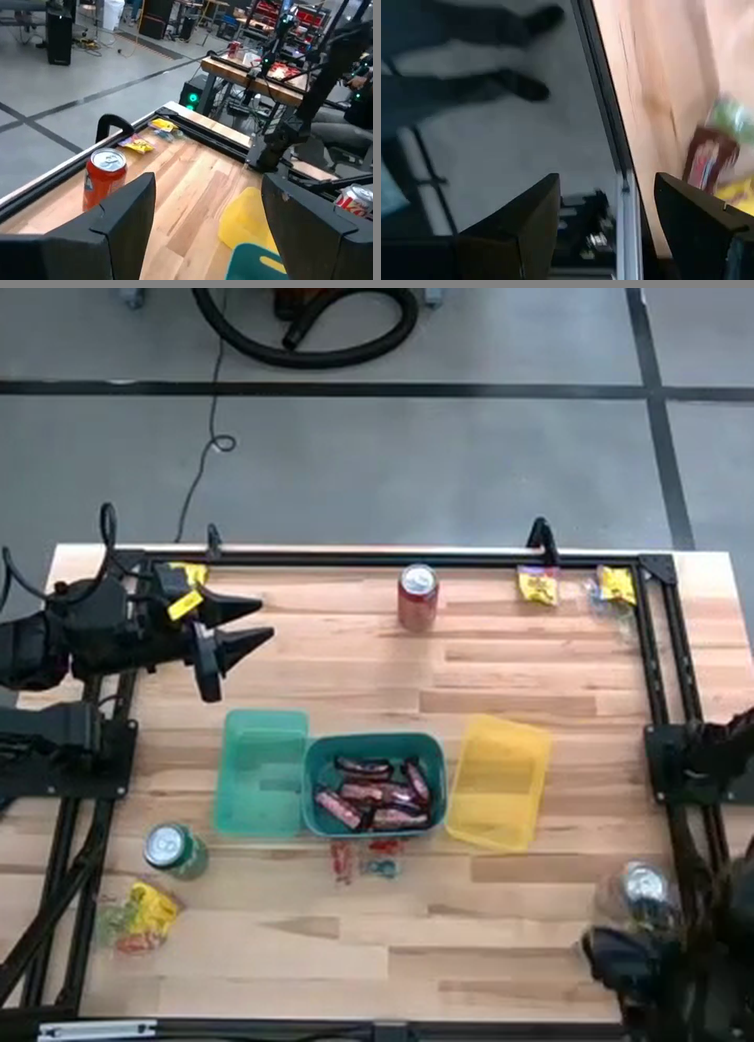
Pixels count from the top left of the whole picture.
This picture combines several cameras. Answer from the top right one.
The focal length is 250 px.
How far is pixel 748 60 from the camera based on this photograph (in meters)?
0.203

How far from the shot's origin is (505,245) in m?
0.053

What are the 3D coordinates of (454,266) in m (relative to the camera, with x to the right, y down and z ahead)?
(-0.016, 0.018, 0.037)

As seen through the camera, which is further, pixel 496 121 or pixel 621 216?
pixel 496 121

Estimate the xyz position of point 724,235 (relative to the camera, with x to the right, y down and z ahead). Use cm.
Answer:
(3.8, 2.3, 5.7)

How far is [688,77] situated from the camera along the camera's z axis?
0.739 ft

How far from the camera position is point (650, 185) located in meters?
0.266

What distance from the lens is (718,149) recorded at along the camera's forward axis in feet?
0.744

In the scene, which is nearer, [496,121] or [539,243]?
[539,243]

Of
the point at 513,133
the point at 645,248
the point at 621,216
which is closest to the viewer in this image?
the point at 621,216

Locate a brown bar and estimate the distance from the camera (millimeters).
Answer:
[707,158], 234 millimeters

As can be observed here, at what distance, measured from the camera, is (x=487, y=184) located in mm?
1250

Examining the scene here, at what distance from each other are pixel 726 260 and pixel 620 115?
0.214 meters

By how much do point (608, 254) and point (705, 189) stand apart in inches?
5.38

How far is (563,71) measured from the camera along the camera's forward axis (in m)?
0.914

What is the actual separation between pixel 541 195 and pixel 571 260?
10.98 inches

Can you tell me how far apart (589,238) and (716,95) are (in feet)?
0.740

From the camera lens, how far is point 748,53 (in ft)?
0.661
